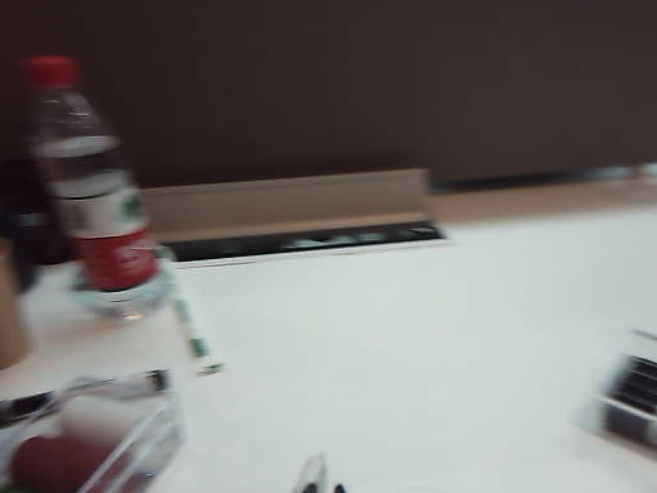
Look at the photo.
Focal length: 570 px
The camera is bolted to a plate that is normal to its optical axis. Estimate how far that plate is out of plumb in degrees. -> 25
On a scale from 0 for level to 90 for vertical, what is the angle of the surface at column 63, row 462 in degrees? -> 7
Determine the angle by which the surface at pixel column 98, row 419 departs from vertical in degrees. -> 80
